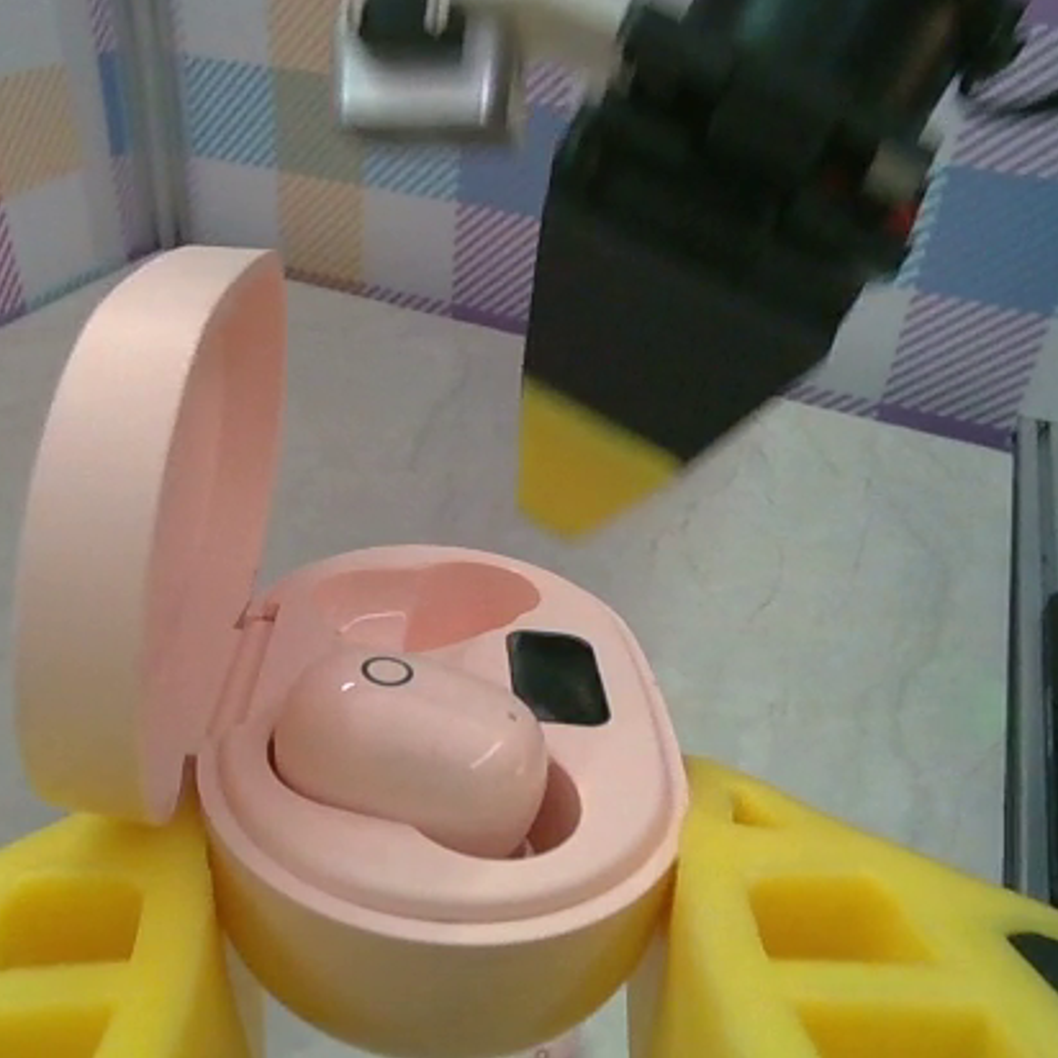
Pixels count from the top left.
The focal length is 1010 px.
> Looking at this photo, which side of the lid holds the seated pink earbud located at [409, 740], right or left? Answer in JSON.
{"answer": "right"}
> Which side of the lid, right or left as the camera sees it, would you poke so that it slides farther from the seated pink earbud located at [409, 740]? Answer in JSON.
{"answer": "right"}
